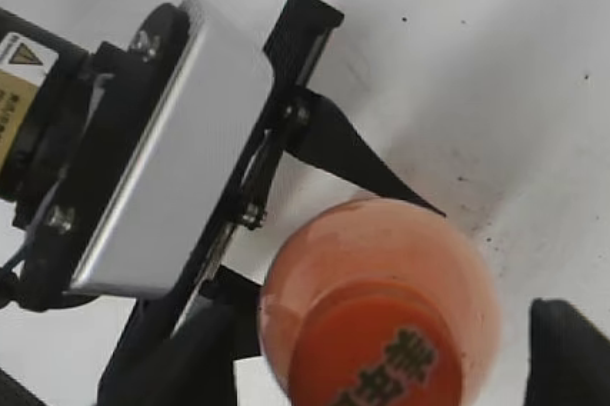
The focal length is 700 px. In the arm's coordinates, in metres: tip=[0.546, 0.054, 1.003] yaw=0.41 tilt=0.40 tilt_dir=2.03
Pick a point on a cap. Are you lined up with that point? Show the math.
Cap: at (376, 382)
Going straight down, the gripper lands at: (384, 357)
Offset right in the picture ≈ -0.001 m
Offset up in the picture ≈ -0.002 m
Picture right, in the arm's axes = (cos(yaw), sin(yaw)) = (cos(0.41), sin(0.41)) = (0.917, 0.399)
Picture up, in the arm's axes = (-sin(yaw), cos(yaw)) = (-0.399, 0.917)
Move = offset right × picture right + offset up × picture up = -0.001 × (0.917, 0.399) + (-0.002) × (-0.399, 0.917) = (0.000, -0.002) m
Goal = tip + move = (0.546, 0.054) + (0.000, -0.002) = (0.546, 0.052) m
Distance to move = √(0.000² + (-0.002)²) = 0.002 m
Lined up (within 0.02 m)? 0.002 < 0.02, so yes
